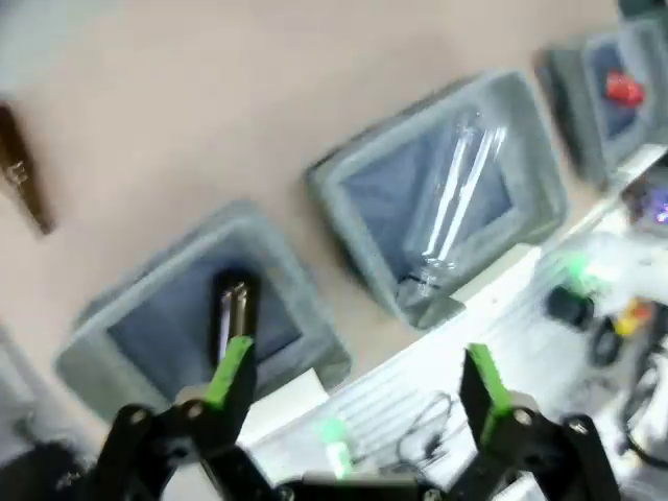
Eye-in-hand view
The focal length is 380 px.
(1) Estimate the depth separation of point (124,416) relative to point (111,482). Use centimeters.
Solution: Around 2.2 cm, I think.
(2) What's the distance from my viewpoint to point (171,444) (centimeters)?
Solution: Point (171,444) sits about 8.8 cm away.
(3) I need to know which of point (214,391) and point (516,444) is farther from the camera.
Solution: point (214,391)
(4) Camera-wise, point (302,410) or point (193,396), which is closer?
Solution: Point (193,396), it seems.
